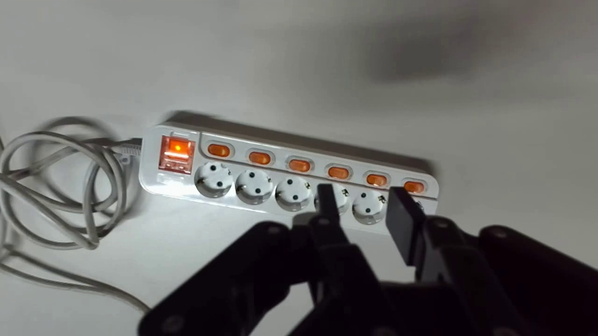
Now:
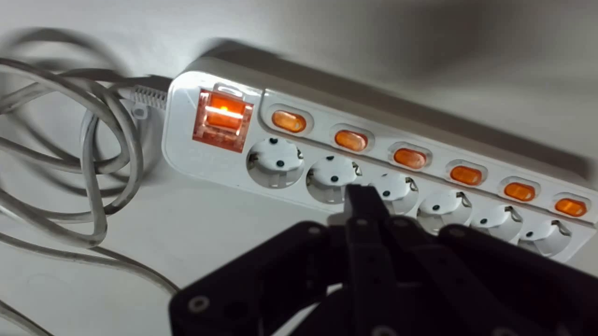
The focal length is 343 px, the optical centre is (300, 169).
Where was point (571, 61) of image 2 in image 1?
[387, 99]
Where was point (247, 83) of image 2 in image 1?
[191, 130]
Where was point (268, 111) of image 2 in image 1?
[205, 145]
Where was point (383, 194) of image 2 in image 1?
[293, 198]
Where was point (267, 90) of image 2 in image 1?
[203, 133]
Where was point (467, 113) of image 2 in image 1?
[337, 138]
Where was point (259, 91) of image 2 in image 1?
[198, 133]
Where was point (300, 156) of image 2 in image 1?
[229, 173]
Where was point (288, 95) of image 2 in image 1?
[216, 134]
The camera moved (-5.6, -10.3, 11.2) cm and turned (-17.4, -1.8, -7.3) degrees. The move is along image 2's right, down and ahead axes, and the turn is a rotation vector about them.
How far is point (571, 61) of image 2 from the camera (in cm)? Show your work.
In image 1: (387, 99)
Lens distortion: small
Corrected for the turn = (387, 99) rotated by (17.4, 1.8, 7.3) degrees = (426, -7)
Disparity in x = 426 - 571 = -145 px
Pixels from centre = 426 - 300 = 126 px
Depth = (focal length * move right - pixels from centre * move ahead) / disparity = (343 * (-5.6) - 126 * 11.2) / (-145) = (-1920.8 - 1411.2) / (-145) = -3332 / (-145) = 23.0 cm
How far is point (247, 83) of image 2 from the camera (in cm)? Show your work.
In image 1: (191, 130)
Lens distortion: small
Corrected for the turn = (191, 130) rotated by (17.4, 1.8, 7.3) degrees = (207, 4)
Disparity in y = 4 - 83 = -79 px
Pixels from centre = 4 - 169 = -165 px
Depth = (focal length * move down - pixels from centre * move ahead) / disparity = (343 * (-10.3) - (-165) * 11.2) / (-79) = (-3532.9 - (-1848)) / (-79) = -1684.9 / (-79) = 21.3 cm
